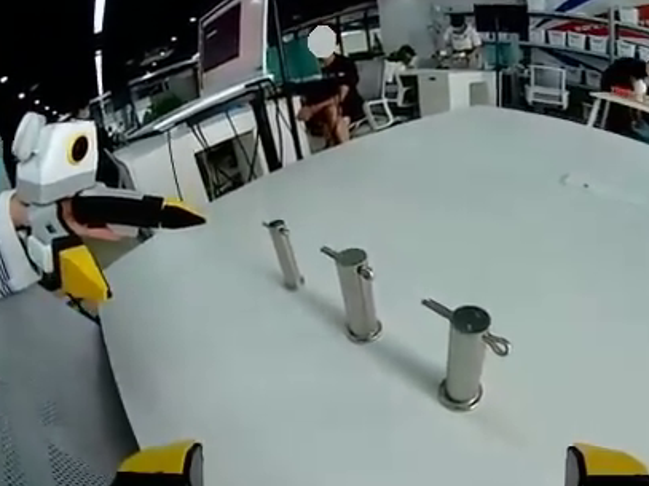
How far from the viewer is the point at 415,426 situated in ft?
0.534

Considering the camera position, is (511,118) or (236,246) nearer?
(236,246)

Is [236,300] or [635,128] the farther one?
[635,128]

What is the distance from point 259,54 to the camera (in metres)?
0.600

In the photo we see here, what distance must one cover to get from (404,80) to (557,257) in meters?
3.693

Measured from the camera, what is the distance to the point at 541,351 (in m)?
0.182

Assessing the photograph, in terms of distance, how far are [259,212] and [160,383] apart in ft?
0.927

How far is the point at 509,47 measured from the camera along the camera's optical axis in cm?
329.7

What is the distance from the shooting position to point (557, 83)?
10.620 ft

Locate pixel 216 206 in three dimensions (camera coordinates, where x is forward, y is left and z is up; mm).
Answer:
(532, 176, 64)

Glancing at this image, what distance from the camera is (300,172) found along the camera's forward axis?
0.578 meters

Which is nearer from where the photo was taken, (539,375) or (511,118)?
(539,375)

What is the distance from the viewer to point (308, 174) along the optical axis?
565 mm

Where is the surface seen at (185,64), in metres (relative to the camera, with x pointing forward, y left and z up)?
(4.356, 2.164, 2.793)

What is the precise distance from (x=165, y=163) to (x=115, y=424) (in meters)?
1.875

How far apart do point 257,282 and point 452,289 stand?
178 mm

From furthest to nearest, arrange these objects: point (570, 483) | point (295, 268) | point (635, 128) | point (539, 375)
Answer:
point (635, 128) > point (295, 268) > point (539, 375) > point (570, 483)

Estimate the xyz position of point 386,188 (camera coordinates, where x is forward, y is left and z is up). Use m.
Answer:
(0.450, -0.082, 0.075)

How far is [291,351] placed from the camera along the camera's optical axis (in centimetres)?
23.4

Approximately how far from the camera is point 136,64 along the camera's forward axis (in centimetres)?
396.1

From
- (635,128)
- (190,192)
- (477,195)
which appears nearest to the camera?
(477,195)

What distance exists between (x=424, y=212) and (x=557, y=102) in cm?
440.0

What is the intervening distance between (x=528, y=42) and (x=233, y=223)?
18.043ft
